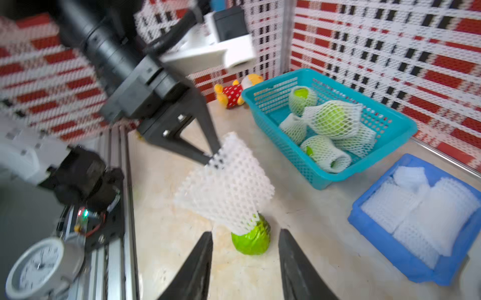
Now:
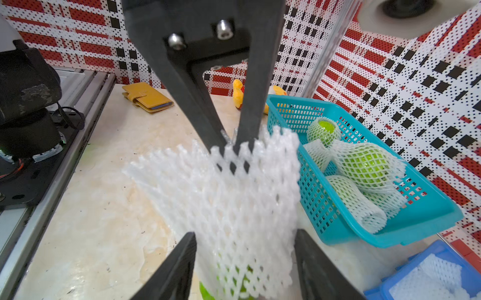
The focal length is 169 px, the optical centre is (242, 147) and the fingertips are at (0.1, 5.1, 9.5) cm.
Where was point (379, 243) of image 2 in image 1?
[339, 179]
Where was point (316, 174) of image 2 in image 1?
[290, 145]
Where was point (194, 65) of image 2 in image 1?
[176, 134]
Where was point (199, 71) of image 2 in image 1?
[180, 134]
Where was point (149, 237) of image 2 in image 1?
[195, 228]
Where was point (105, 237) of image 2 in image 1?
[169, 238]
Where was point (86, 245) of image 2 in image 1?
[161, 246]
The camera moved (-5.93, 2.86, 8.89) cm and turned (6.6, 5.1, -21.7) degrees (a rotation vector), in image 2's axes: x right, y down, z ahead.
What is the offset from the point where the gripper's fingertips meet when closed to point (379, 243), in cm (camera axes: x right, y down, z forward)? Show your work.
Match in image 1: (339, 179)
Lens distortion: small
With the camera's turn undone = (339, 179) rotated by (-6.6, -5.1, 21.7) degrees = (302, 229)
Parallax in x = 302 − 379 = -77 px
Pixels from centre = 302 − 242 = 60 px
Depth = (focal length × move right − pixels from centre × move ahead) ÷ parallax = (169 × (-5.93) − 60 × 8.89) ÷ (-77) = (-1002.17 − 533.4) ÷ (-77) = -1535.57 ÷ (-77) = 19.9 cm
Right of the camera ≈ 16.2 cm
Down from the camera ≈ 10.7 cm
From the fingertips = (right, down, depth) − fingertips = (16.2, 10.7, 19.9) − (0.1, 5.1, 9.5) = (16.1, 5.6, 10.4) cm
Between the fingers? no
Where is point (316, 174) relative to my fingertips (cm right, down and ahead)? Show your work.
Match in image 1: (290, 145)
Lens distortion: small
With the camera's turn undone = (290, 145) rotated by (-6.6, -5.1, 21.7) degrees = (269, 179)
Parallax in x = 269 − 316 = -47 px
Pixels from centre = 269 − 242 = 27 px
Depth = (focal length × move right − pixels from centre × move ahead) ÷ parallax = (169 × (-5.93) − 27 × 8.89) ÷ (-47) = (-1002.17 − 240.03) ÷ (-47) = -1242.2 ÷ (-47) = 26.4 cm
Right of the camera ≈ 11.7 cm
Down from the camera ≈ 3.9 cm
From the fingertips = (right, down, depth) − fingertips = (11.7, 3.9, 26.4) − (0.1, 5.1, 9.5) = (11.6, -1.2, 16.9) cm
Between the fingers? no
